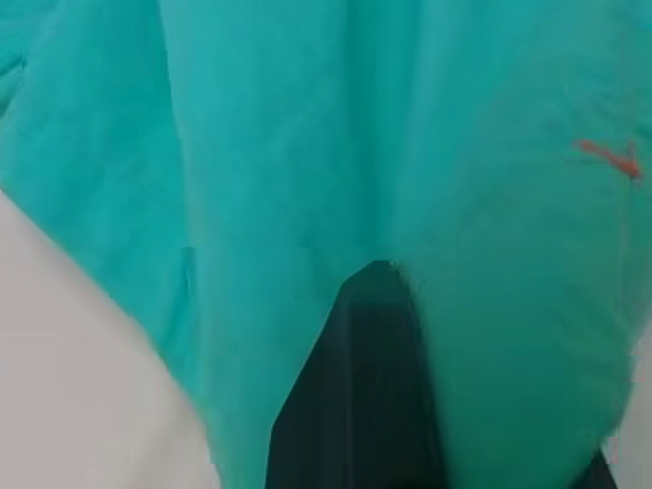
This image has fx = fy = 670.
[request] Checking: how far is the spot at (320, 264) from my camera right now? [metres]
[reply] Roughly 0.103m.
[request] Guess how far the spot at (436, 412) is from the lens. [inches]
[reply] Roughly 2.6in.
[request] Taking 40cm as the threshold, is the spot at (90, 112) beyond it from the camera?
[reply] No.
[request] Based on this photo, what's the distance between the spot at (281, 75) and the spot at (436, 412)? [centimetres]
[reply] Roughly 7.2cm.
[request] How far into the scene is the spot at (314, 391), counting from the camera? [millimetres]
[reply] Roughly 68mm.
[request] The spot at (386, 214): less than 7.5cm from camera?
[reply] No.
